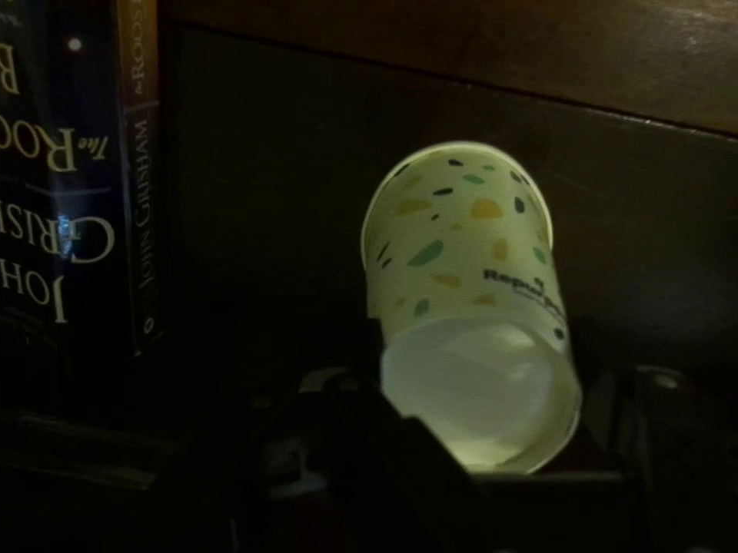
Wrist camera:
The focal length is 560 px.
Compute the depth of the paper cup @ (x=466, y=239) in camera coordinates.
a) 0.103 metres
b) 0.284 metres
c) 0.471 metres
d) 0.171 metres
d)

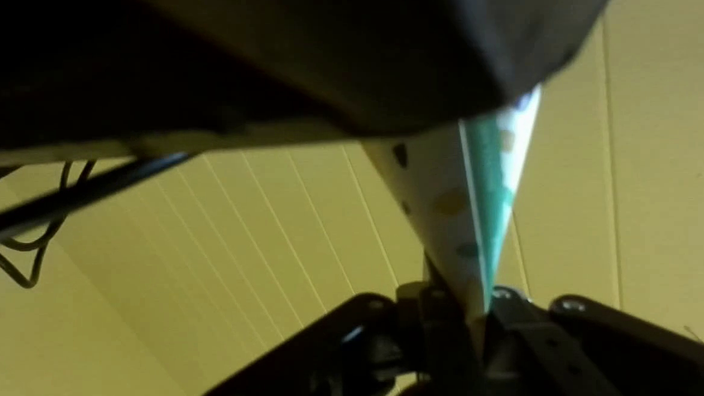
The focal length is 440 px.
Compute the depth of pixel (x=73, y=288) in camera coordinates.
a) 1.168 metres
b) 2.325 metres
a)

